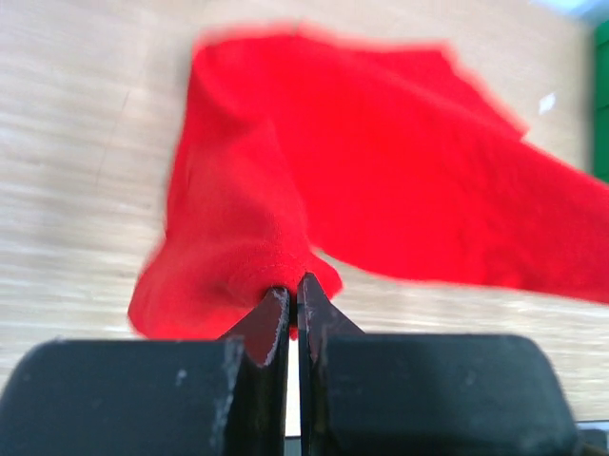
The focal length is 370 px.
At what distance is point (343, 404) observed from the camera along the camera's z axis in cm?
3.3

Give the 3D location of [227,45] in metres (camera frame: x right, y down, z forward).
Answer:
(-0.086, -0.205, 0.410)

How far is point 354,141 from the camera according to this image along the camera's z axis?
16.80 inches

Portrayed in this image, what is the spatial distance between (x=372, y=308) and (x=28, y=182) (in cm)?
38.2

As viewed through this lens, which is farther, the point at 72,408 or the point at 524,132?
the point at 524,132

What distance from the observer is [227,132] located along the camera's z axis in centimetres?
37.8

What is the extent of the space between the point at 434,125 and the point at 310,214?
0.176 meters

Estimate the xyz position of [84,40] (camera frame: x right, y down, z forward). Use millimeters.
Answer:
(-219, -188, 366)

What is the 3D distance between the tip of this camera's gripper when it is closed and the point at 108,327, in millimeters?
278

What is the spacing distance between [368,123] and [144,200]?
0.256 m

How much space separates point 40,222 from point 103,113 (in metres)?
0.120

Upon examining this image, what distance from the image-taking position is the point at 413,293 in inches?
19.13

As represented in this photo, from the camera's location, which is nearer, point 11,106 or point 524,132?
point 11,106

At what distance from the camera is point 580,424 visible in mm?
578

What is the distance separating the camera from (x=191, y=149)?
0.384 m

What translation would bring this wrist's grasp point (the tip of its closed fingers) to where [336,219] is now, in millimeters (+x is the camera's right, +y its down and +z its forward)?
(39, -30, 277)

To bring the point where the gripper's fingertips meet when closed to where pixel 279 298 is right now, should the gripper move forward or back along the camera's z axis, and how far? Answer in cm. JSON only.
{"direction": "back", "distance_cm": 4.3}

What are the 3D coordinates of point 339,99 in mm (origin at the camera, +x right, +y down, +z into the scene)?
(38, -147, 419)

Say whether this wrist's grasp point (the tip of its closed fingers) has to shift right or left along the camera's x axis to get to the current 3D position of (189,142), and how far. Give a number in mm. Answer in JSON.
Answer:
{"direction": "left", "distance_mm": 117}

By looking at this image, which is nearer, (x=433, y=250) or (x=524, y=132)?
(x=433, y=250)

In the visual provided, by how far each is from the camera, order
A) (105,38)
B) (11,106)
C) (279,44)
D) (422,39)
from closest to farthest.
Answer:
(11,106) → (105,38) → (279,44) → (422,39)

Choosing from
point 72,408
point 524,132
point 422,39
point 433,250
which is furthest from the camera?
point 524,132

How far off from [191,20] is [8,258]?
0.304 metres

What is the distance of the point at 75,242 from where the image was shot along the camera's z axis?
0.344m

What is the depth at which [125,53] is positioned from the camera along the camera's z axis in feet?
1.245

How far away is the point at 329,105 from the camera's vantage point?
0.420 m

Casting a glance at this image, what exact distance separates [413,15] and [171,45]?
0.352 meters
